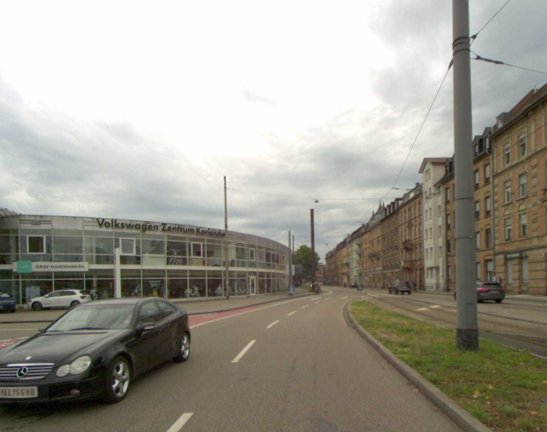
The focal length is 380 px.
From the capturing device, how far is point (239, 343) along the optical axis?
1058 centimetres

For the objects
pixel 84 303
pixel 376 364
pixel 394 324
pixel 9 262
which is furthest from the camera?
pixel 9 262

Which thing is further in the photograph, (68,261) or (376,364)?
(68,261)

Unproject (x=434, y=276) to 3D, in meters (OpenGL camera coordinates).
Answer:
(22.76, -8.44, -51.61)

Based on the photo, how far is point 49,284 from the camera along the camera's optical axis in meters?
36.6

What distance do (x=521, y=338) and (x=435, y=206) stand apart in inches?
1756

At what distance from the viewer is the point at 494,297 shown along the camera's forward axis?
21956 mm

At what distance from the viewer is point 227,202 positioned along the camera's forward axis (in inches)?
1559

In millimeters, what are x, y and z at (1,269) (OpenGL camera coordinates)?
(-20524, -4218, -29670)

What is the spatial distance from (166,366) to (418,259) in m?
57.6

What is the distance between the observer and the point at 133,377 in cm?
541

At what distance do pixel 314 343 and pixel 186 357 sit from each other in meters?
3.74

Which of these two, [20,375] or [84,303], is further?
[84,303]

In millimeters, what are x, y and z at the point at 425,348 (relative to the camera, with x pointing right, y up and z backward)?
(3500, -3018, -8103)

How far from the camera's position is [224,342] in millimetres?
10777

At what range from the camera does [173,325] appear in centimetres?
726

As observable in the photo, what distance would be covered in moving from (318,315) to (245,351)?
10.3 meters

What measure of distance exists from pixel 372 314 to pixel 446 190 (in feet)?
118

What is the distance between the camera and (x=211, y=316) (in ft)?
69.6

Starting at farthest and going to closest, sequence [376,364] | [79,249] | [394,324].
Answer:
[79,249], [394,324], [376,364]

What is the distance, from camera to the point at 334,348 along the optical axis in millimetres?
8991

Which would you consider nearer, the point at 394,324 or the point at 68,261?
the point at 394,324

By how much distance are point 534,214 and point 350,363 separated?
101ft
